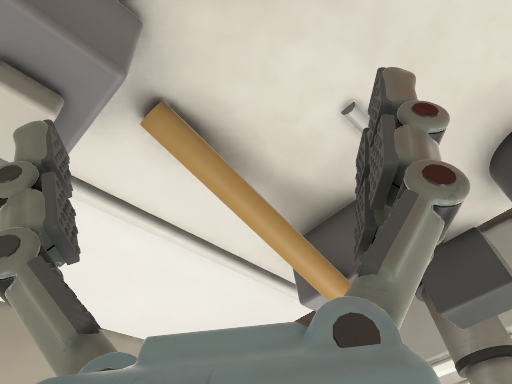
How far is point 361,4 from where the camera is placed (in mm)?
283

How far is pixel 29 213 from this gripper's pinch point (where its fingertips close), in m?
0.071

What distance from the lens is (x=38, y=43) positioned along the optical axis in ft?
0.635

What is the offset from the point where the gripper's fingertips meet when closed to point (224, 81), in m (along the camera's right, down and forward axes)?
(-0.012, -0.071, 0.173)

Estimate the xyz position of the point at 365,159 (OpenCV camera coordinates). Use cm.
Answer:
(4.1, -1.2, 13.5)

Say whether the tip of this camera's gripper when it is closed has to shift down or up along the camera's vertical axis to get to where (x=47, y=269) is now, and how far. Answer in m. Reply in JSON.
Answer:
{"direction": "down", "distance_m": 0.043}

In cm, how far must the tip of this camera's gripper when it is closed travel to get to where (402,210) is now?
8.3

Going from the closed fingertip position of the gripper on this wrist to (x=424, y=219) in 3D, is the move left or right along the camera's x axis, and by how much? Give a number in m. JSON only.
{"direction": "right", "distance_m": 0.053}

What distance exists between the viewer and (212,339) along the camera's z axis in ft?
0.202

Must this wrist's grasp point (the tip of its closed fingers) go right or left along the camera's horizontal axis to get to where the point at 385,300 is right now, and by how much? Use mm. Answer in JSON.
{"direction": "right", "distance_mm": 40}

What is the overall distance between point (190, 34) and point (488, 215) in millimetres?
443

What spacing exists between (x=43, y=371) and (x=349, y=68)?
2.285 metres

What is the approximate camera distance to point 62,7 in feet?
0.664

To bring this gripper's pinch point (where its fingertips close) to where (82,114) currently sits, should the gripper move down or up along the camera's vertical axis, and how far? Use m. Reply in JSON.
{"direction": "up", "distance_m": 0.023}

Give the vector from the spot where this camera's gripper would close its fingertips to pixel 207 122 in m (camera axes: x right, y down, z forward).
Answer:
(-0.031, -0.041, 0.199)

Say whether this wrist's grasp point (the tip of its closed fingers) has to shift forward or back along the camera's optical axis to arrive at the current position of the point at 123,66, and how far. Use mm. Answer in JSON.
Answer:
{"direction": "forward", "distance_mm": 70}

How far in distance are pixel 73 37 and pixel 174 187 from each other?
0.703 ft

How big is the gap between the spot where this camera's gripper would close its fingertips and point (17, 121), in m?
0.130

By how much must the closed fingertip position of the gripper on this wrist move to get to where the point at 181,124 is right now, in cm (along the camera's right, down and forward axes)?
(-5.0, -3.4, 17.4)

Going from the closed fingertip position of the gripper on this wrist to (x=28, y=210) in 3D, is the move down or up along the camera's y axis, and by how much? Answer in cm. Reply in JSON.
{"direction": "down", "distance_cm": 3.0}
